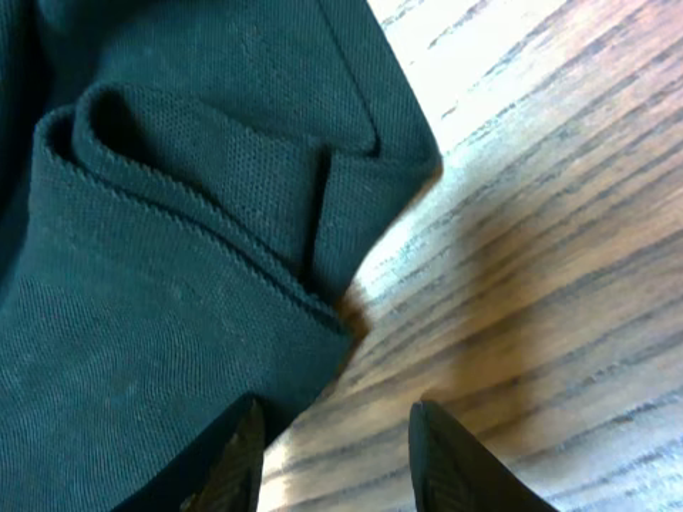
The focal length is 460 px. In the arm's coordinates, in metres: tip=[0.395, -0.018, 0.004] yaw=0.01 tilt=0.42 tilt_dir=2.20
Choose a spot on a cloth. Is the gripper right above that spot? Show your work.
Cloth: at (160, 157)
Where the gripper would land: (350, 395)
Error right in the image ~ -0.038 m
Error up in the image ~ 0.054 m
Image right, in the arm's axes = (cos(yaw), sin(yaw)) = (cos(0.01), sin(0.01)) = (1.000, 0.010)
Image up, in the arm's axes = (-sin(yaw), cos(yaw)) = (-0.010, 1.000)
Move = error right * image right + error up * image up = -0.038 * (1.000, 0.010) + 0.054 * (-0.010, 1.000) = (-0.039, 0.054) m
New position = tip + move = (0.395, -0.018) + (-0.039, 0.054) = (0.356, 0.036) m
Length of the move = sqrt((-0.039)**2 + 0.054**2) = 0.067 m
Lined up (within 0.02 m)? 0.067 >= 0.02, so no
